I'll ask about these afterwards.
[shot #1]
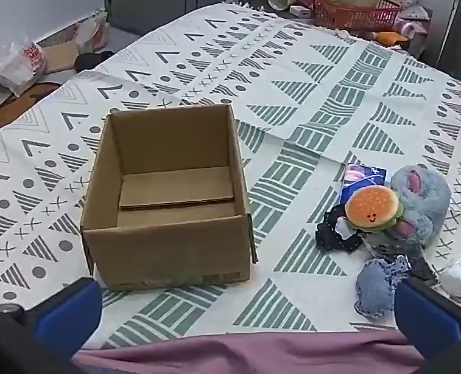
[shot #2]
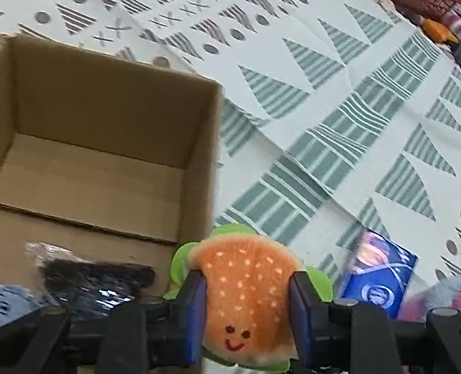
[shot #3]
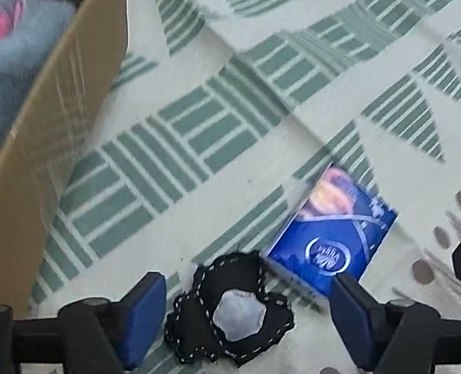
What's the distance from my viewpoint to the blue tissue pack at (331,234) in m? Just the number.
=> 0.241
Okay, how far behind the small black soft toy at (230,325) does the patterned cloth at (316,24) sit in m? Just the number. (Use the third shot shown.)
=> 0.132
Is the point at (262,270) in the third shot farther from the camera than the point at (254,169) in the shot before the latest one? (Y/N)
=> N
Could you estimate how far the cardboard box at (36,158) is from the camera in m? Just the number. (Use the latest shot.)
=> 0.168
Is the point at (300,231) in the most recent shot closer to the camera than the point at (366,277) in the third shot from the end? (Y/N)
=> Y
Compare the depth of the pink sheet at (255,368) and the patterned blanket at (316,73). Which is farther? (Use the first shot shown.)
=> patterned blanket
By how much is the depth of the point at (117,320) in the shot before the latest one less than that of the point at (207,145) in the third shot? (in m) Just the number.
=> 0.179
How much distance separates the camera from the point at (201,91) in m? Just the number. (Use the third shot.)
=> 0.290
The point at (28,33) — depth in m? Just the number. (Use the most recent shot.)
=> 0.195
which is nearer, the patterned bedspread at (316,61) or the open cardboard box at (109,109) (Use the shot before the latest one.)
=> open cardboard box
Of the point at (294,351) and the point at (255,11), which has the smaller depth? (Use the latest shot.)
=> point at (294,351)
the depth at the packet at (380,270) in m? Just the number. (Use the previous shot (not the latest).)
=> 0.333
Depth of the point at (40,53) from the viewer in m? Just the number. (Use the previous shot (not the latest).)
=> 0.272
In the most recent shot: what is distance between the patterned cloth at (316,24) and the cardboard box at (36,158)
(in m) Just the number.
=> 0.263
